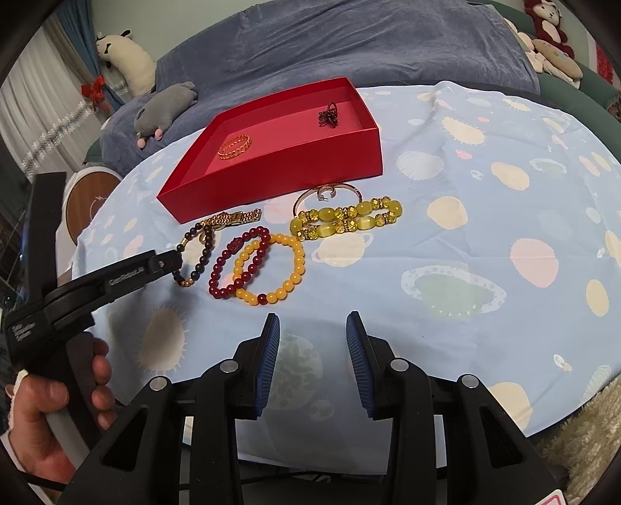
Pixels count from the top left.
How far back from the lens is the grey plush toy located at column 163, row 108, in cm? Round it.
Close to 87 centimetres.
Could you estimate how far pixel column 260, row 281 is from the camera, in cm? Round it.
Maybe 18 centimetres.
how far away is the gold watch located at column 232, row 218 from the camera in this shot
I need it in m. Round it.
Maybe 0.23 metres.
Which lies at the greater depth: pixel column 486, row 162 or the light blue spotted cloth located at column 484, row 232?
The more distant is pixel column 486, row 162.
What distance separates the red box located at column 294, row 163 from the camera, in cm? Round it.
Somewhere near 20 centimetres.
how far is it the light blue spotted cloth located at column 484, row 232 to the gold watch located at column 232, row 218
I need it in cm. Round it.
I get 23 centimetres.
